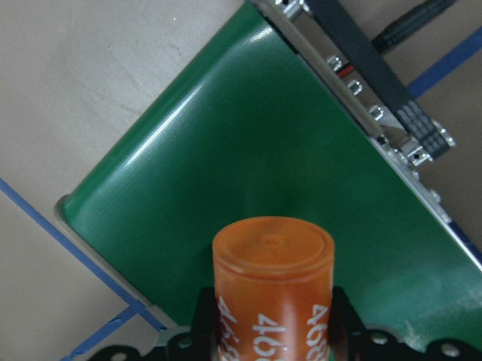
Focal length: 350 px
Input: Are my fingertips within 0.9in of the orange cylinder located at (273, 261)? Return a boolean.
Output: False
